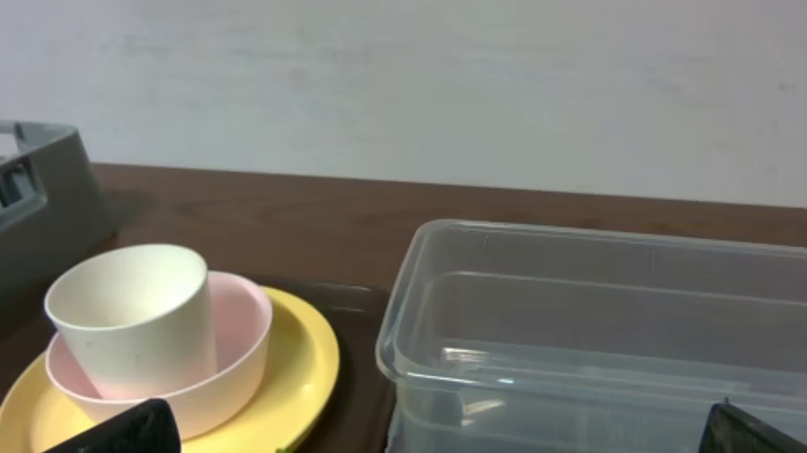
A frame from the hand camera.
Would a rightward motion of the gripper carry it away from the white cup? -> yes
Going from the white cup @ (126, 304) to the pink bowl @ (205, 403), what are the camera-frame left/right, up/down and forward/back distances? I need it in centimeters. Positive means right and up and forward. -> [+4.8, -5.1, -1.1]
